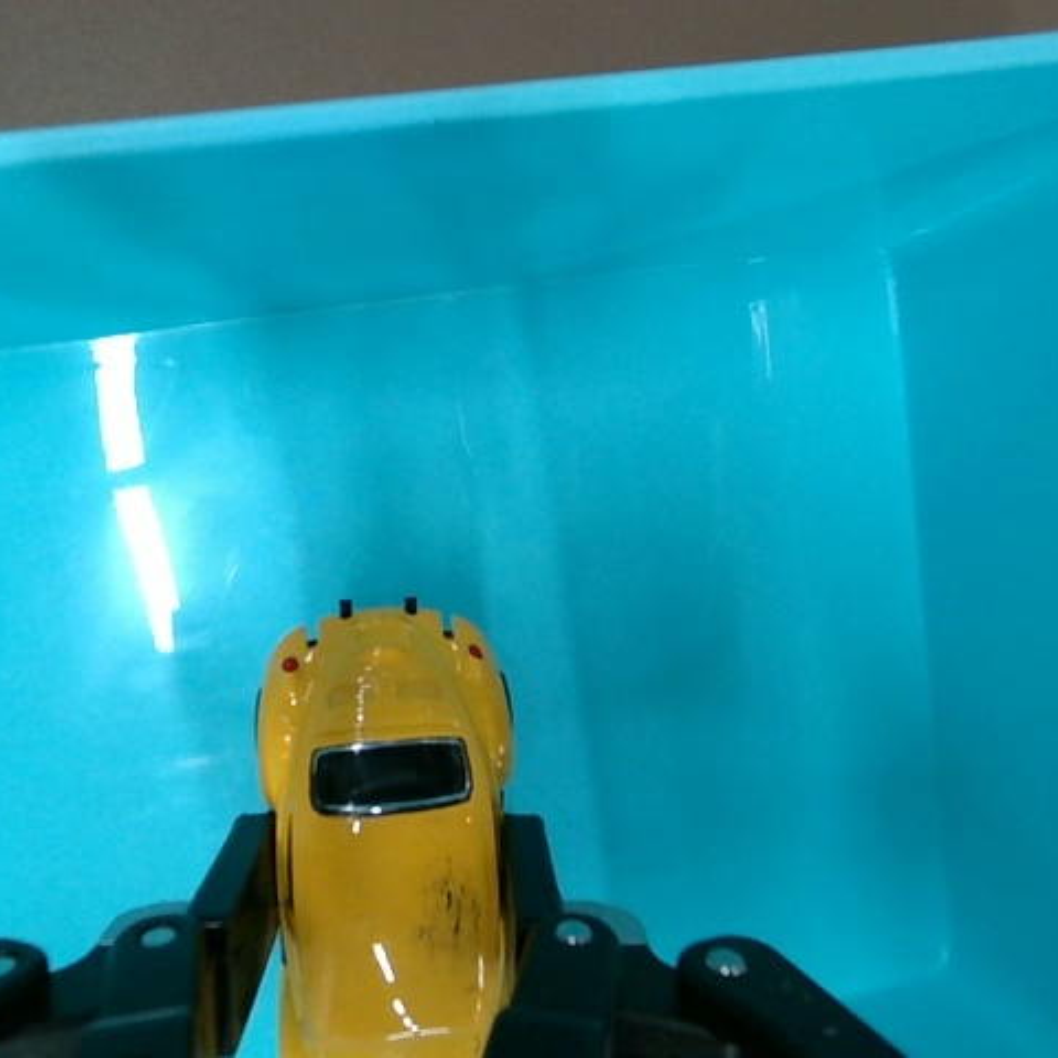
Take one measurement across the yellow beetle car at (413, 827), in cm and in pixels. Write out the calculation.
Physical span ≈ 3.8 cm
Opposite edges: (279, 829), (499, 827)
Span in the image = sqrt((499 - 279)^2 + (829 - 827)^2) = 220 px
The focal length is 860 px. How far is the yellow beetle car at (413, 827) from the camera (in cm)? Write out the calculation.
Distance = focal length * physical span / span in the image = 860 * 3.8 / 220 = 14.9 cm
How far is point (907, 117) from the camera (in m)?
0.149
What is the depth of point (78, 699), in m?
0.217
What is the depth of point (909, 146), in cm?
16.4
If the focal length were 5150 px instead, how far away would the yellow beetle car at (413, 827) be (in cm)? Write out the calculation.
Distance = focal length * physical span / span in the image = 5150 * 3.8 / 220 = 89.0 cm
